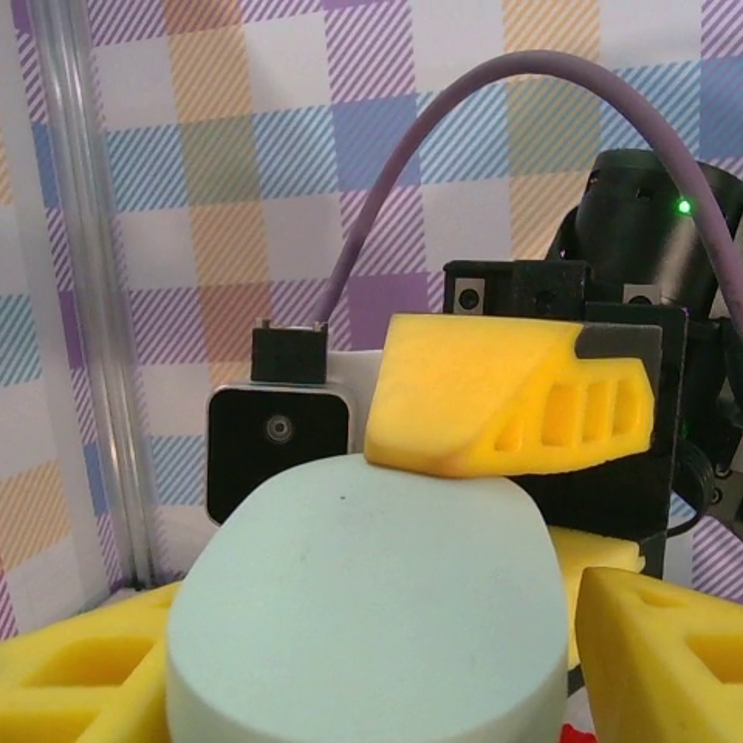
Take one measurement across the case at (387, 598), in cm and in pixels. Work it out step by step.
Actual size ≈ 3.9 cm
Edges: (177, 598), (564, 598)
Size in the image = 564 - 177 = 387 px
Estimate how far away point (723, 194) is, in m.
0.206
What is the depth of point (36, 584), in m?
0.622
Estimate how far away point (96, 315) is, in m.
0.687
